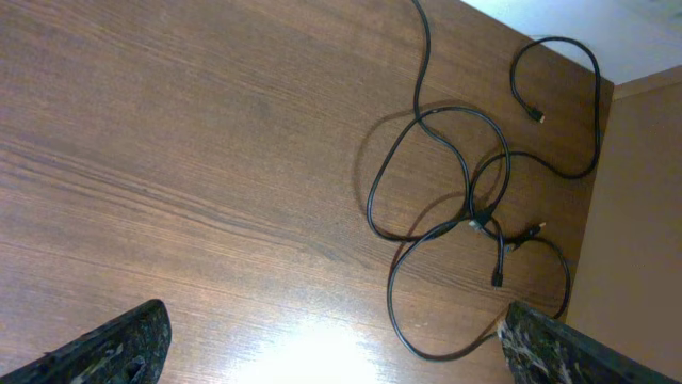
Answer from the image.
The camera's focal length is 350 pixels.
Q: For the surface at 39,148 and the surface at 407,176, whose distance to the camera is larger? Reply in plain English.
A: Looks like the surface at 407,176.
Q: What's the depth of the surface at 482,325 in this frame? Reply in plain English.
A: It's 52.5 centimeters away.
Q: Are the camera and the surface at 328,56 separated by more than 20 centimeters? Reply YES or NO.
A: YES
Q: Please tell me the depth of the surface at 504,117 as seen from the camera. Reply in plain English.
A: Roughly 54.7 centimeters.
Q: What depth would a depth sensor at the camera report for the surface at 205,165? Reply in plain English.
A: Somewhere near 41.3 centimeters.
Q: Tell me the distance from the camera to the surface at 680,272. Reply in plain English.
A: Roughly 46.4 centimeters.
